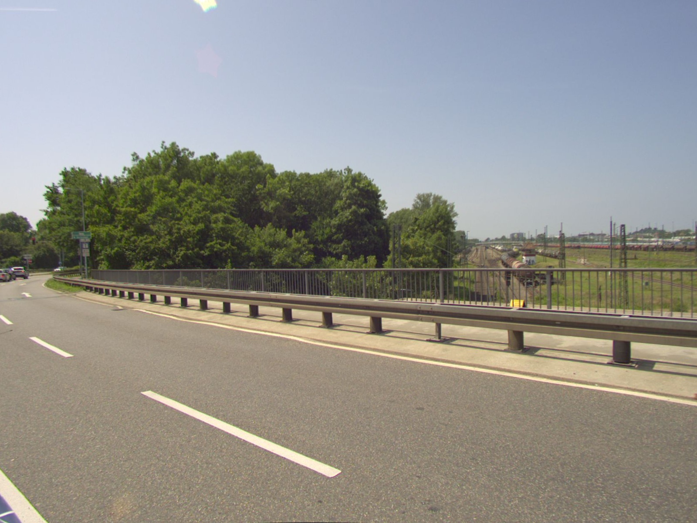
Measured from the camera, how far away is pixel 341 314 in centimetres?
1026

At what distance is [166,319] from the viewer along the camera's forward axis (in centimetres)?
1118

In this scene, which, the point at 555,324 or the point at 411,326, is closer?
the point at 555,324

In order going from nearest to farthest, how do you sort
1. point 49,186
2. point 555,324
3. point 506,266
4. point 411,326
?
point 555,324 < point 411,326 < point 506,266 < point 49,186

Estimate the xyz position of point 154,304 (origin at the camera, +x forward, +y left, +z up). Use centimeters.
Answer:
(1421, 655, -142)

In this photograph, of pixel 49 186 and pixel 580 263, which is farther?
pixel 49 186

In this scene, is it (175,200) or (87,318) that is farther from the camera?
(175,200)

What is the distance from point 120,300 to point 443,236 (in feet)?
202

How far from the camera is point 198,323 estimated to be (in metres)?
10.2

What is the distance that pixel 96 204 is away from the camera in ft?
124

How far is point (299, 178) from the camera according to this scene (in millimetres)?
69262

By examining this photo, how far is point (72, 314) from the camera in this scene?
1223 centimetres

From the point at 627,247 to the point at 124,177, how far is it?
65.5m

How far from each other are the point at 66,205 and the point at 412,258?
36722mm

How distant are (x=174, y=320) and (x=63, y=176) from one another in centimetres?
5298

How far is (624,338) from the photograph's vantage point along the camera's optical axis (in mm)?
5875

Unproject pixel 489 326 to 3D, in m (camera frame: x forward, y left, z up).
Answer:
(8.16, -2.55, -1.15)

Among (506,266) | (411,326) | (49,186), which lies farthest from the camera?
(49,186)

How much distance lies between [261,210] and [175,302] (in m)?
51.8

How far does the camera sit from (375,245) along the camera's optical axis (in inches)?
2504

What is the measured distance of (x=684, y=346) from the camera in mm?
6333

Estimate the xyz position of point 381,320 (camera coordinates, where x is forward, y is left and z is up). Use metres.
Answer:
(8.34, -0.61, -1.09)

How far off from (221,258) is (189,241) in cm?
523
